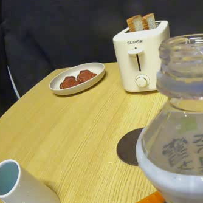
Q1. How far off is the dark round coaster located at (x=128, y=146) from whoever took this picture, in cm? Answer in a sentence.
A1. The distance from the camera to the dark round coaster located at (x=128, y=146) is 31.8 cm.

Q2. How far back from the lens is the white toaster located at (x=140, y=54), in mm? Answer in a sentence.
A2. Looking through the camera, the white toaster located at (x=140, y=54) is about 409 mm away.

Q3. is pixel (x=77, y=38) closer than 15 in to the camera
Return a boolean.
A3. False

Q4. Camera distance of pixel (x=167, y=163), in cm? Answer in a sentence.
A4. From the viewpoint of this photo, pixel (x=167, y=163) is 7.1 cm away.

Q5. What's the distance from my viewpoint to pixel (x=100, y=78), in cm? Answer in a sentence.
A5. The z-distance from the camera to pixel (x=100, y=78) is 59.6 cm.

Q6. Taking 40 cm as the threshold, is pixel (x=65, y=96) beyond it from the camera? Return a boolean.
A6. True

